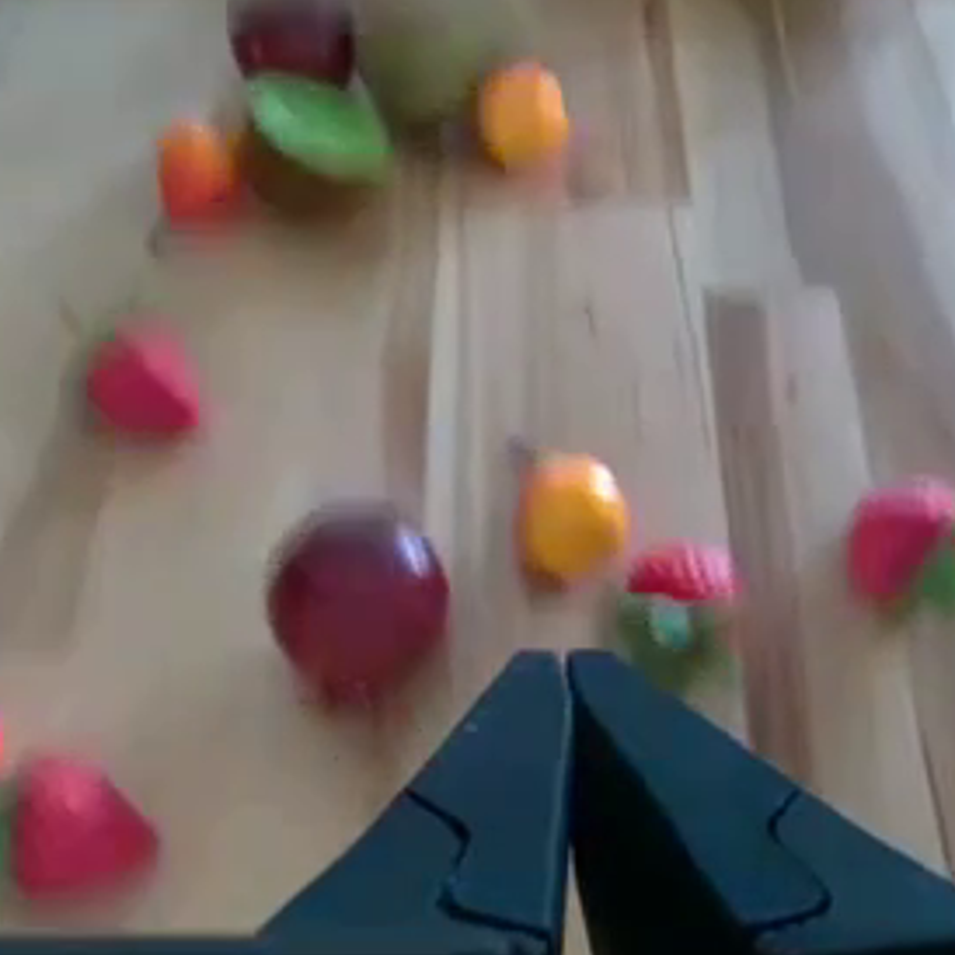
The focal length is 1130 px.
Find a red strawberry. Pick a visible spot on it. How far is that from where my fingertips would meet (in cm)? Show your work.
Where the fingertips would meet: pixel (581, 686), depth ≈ 10.9 cm
Red strawberry: pixel (144, 392), depth ≈ 33.3 cm
Ahead = object depth - fingertip depth = 33.3 - 10.9 = 22.4 cm
Right of the fingertips ≈ -10.7 cm
Down from the fingertips ≈ -4.9 cm
Total distance = √(ahead² + right² + down²) = √(22.4² + (-10.7)² + (-4.9)²) = 25.3 cm
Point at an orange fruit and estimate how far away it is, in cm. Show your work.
Location: (524, 99)
Edge pixels: (510, 69), (534, 167)
Apparent size = √((534 - 510)² + (167 - 69)²) = 101 px
Real size ≈ 3.4 cm
Depth = focal length · real size / apparent size = 1130 · 3.4 / 101 = 38.0 cm
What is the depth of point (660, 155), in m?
0.406
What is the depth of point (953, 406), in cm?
34.5
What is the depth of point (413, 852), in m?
0.066
